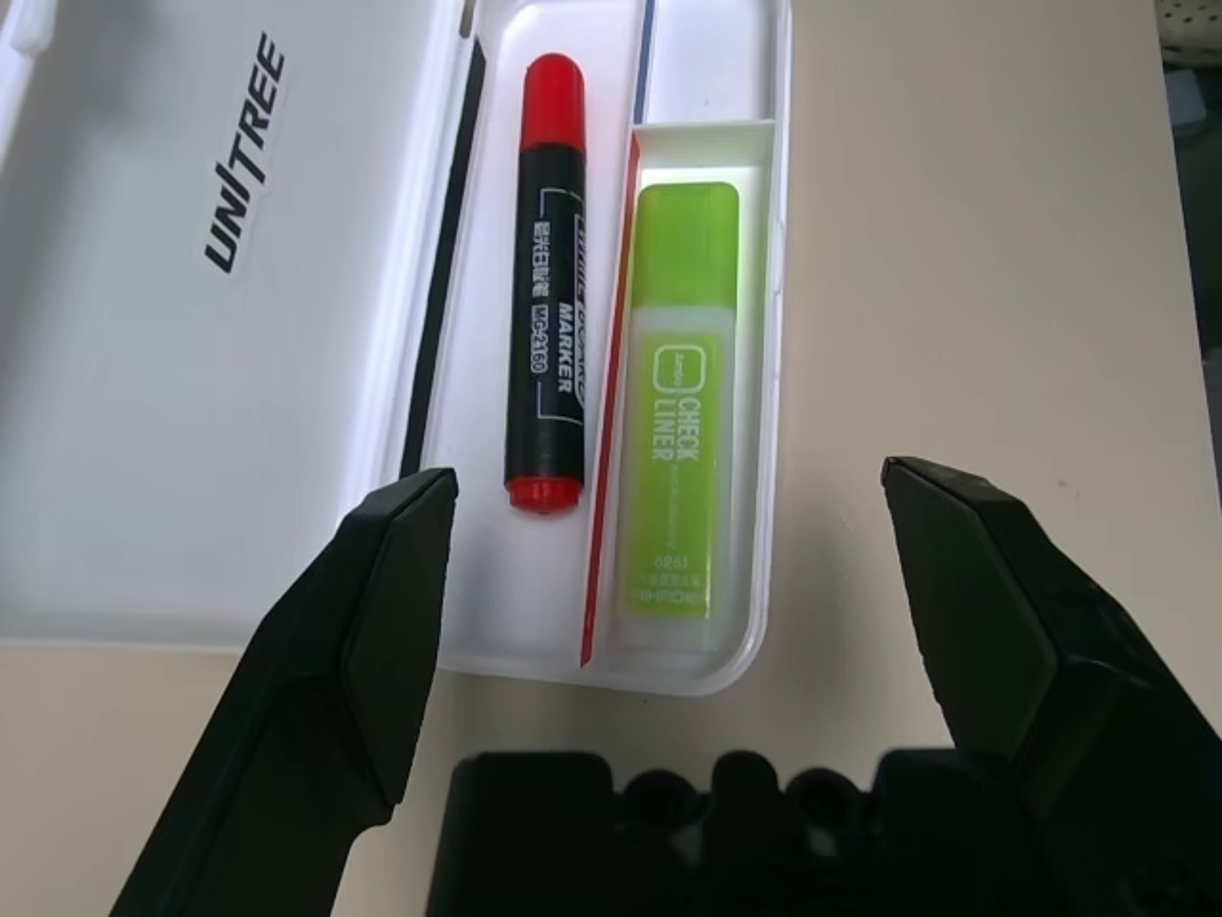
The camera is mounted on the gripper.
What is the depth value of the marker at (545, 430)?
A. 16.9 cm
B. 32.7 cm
A.
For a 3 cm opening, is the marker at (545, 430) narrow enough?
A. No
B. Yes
B.
